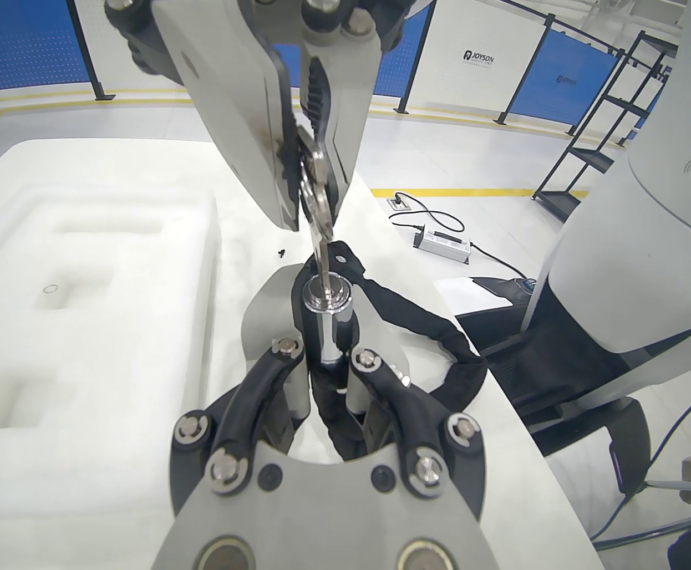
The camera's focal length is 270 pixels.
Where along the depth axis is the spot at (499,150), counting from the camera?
About 2.84 m
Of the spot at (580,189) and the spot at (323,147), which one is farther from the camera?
The spot at (580,189)
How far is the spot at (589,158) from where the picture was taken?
About 1.76 m
